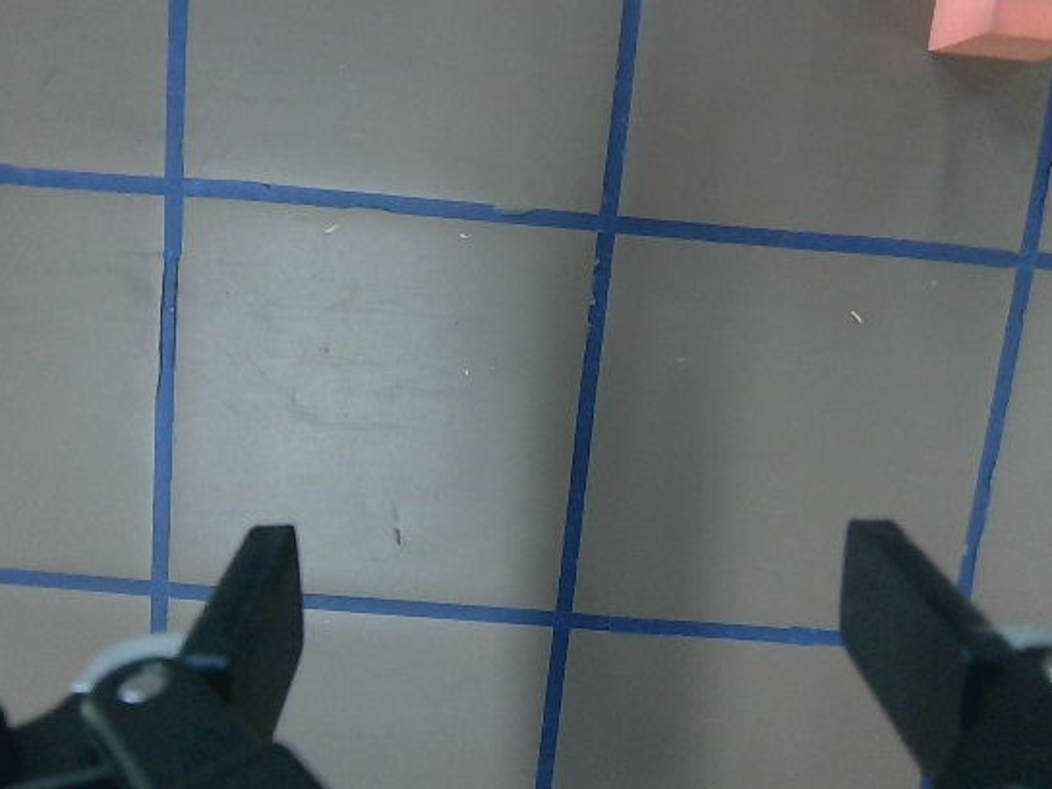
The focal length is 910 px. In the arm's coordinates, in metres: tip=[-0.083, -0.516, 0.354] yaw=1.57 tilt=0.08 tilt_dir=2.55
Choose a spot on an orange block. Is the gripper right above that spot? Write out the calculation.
Orange block: pixel (1020, 26)
Where the gripper would land: (513, 301)
Gap right in the image: about 0.244 m
Gap up in the image: about 0.136 m
Image right, in the arm's axes = (cos(yaw), sin(yaw)) = (cos(1.57), sin(1.57)) = (0.001, 1.000)
Image up, in the arm's axes = (-sin(yaw), cos(yaw)) = (-1.000, 0.001)
Move = gap right * image right + gap up * image up = 0.244 * (0.001, 1.000) + 0.136 * (-1.000, 0.001) = (-0.136, 0.244) m
New position = tip + move = (-0.083, -0.516) + (-0.136, 0.244) = (-0.219, -0.272) m
Distance to move = sqrt((-0.136)^2 + 0.244^2) = 0.279 m
Lined up (within 0.02 m)? 0.279 >= 0.02, so no
